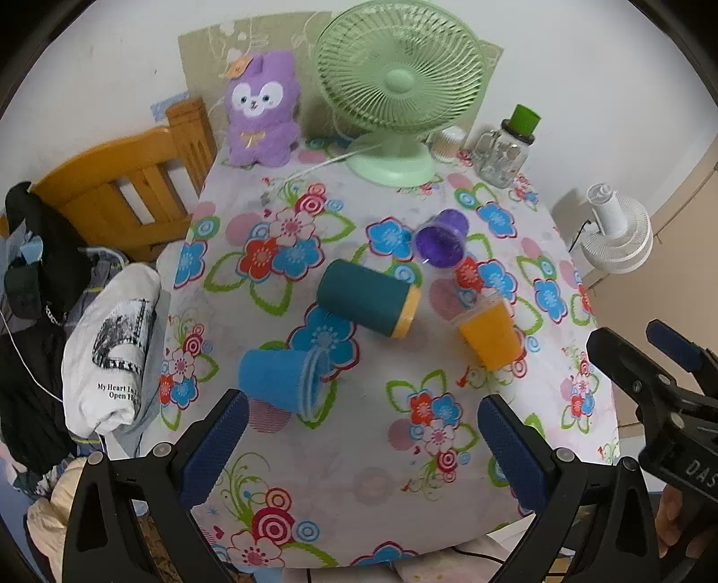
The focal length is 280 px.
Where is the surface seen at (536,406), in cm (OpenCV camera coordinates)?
(24.7, 13.1, 31.5)

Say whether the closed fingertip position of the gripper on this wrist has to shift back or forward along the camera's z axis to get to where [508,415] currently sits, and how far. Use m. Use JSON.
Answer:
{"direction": "back", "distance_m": 0.041}

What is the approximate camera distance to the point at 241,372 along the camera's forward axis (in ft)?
0.828

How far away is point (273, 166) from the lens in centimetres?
43.7

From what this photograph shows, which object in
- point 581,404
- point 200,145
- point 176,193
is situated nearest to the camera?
point 581,404

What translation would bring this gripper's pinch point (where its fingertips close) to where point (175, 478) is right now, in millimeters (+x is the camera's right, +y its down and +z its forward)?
(-53, 13, -75)

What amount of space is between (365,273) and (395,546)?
32.4 centimetres

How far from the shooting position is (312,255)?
0.370 meters

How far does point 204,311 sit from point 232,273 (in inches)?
2.56

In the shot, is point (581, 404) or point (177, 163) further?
point (177, 163)

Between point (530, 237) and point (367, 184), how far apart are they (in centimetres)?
32.2

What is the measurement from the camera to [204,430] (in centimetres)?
7.7

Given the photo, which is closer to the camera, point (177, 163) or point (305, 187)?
point (305, 187)

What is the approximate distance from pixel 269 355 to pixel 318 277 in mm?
138

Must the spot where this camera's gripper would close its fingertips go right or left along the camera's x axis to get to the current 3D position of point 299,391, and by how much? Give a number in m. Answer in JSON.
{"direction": "left", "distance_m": 0.055}

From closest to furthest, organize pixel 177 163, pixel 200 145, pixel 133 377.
pixel 133 377 < pixel 200 145 < pixel 177 163

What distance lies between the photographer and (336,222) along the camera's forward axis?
0.399 m

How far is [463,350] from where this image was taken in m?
0.338

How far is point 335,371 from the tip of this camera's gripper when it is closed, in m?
0.187

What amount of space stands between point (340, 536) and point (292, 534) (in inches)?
2.14

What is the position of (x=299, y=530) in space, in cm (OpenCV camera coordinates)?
(-7.0, 24.3, 23.2)

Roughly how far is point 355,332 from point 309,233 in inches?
6.42

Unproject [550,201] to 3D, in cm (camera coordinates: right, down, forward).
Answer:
(63.5, -37.4, 71.0)

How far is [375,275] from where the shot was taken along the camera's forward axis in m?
0.308

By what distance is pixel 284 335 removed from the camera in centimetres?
32.3

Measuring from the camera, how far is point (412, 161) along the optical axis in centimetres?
45.1
